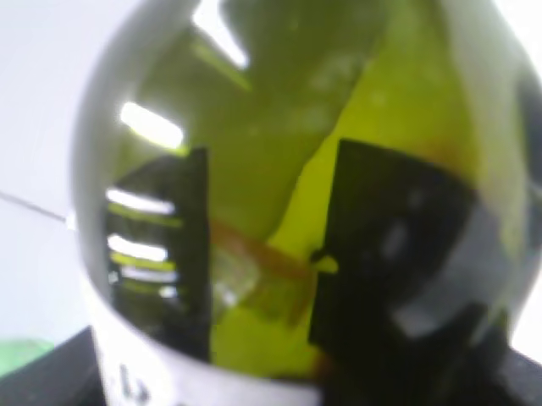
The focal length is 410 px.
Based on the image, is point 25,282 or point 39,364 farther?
point 25,282

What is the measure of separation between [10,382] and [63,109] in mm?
350

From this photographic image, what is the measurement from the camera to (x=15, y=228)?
35.9cm

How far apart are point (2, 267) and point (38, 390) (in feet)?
1.158

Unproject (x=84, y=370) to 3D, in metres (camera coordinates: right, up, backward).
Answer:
(-0.032, -0.030, -0.070)

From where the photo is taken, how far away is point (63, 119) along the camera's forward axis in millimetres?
371

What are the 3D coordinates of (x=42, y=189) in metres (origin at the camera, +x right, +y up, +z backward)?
(-0.206, 0.002, -0.374)

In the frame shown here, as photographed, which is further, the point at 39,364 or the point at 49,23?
the point at 49,23

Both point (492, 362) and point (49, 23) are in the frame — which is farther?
point (49, 23)

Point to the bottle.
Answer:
[339, 169]

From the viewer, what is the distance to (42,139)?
1.222ft

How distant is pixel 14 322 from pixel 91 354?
0.351 meters

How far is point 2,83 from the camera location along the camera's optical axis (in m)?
0.358

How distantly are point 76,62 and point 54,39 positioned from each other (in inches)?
0.99

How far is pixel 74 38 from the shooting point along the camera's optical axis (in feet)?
1.181

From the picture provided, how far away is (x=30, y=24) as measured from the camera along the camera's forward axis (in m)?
0.353

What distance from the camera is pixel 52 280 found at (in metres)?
0.360

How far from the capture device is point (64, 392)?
0.063m
